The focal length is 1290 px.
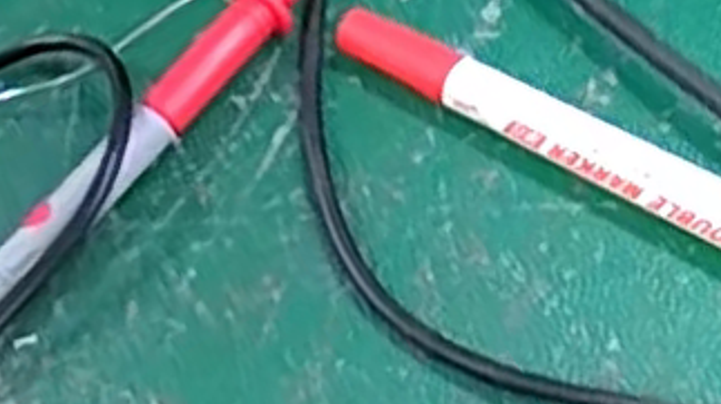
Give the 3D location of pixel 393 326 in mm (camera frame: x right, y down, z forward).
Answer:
(6, 21, 220)

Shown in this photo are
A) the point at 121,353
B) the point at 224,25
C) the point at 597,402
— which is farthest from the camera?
the point at 224,25

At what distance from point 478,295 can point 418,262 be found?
0.01 metres

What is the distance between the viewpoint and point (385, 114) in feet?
0.80

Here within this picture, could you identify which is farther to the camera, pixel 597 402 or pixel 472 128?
pixel 472 128

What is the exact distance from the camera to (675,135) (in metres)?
0.23

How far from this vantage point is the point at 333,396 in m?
0.21

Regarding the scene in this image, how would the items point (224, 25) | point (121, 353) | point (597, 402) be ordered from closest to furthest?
1. point (597, 402)
2. point (121, 353)
3. point (224, 25)

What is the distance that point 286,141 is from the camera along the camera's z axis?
24.3cm

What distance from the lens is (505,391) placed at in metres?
0.21

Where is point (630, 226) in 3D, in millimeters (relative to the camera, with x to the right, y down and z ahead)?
(48, 4, 224)

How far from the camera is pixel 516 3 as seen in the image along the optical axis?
0.25 m

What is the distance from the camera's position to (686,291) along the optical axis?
21.6 cm

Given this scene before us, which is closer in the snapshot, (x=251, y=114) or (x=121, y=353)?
(x=121, y=353)

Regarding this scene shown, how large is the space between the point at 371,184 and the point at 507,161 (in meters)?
0.03

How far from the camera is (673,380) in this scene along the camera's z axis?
0.685 ft

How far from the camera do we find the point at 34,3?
26.9cm

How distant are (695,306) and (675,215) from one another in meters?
0.02

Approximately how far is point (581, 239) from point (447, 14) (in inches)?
2.24

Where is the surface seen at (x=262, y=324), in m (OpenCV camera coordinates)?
(-0.017, 0.021, 0.224)

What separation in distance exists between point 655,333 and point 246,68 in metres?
0.09

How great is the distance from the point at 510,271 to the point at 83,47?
0.309ft
